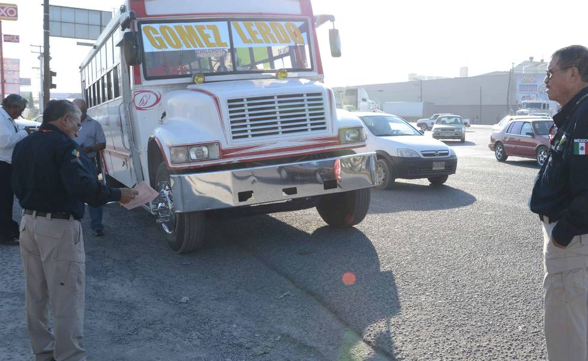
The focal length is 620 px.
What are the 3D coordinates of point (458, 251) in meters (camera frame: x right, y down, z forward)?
(1.93, 0.83, 7.19)

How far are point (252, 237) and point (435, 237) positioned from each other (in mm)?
2379

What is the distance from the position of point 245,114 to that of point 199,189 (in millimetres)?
977

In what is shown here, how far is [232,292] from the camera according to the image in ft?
19.0

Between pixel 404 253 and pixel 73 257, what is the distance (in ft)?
13.3

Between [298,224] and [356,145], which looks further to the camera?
[298,224]

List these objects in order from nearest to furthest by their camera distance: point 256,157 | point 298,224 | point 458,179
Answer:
point 256,157 → point 298,224 → point 458,179

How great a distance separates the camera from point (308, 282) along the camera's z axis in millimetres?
6010

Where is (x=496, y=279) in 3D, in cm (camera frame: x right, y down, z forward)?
(197, 97, 595)

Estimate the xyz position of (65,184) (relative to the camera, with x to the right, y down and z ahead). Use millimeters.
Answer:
(-1477, 28, 4054)

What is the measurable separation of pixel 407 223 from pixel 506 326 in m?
4.26

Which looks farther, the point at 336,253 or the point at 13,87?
the point at 13,87

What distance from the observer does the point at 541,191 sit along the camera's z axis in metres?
3.39

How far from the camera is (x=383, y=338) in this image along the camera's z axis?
4.53m

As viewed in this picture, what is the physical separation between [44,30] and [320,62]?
24.4 meters

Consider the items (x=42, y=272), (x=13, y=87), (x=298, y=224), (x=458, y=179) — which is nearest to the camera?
(x=42, y=272)

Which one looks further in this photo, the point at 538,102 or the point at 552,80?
the point at 538,102

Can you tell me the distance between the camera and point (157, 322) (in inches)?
200

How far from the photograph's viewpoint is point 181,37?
776 cm

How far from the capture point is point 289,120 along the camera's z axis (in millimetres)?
7123

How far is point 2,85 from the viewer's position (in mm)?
52778

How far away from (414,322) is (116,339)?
7.60 feet

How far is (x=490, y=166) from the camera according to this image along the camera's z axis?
18684 mm
